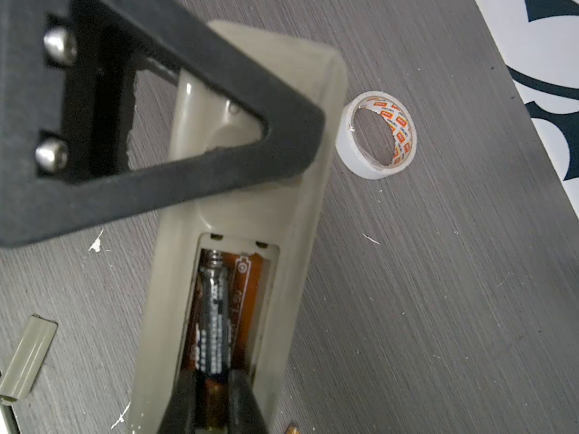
Q: Need depth of the beige remote control near (270, 192) from the camera. In cm, please.
A: 9.1 centimeters
Q: What's the depth of the spot at pixel (17, 405) in this frame in cm?
A: 21.7 centimeters
Q: Does the spot at pixel (531, 176) fall at a range of less than 30 centimeters from the camera?
A: No
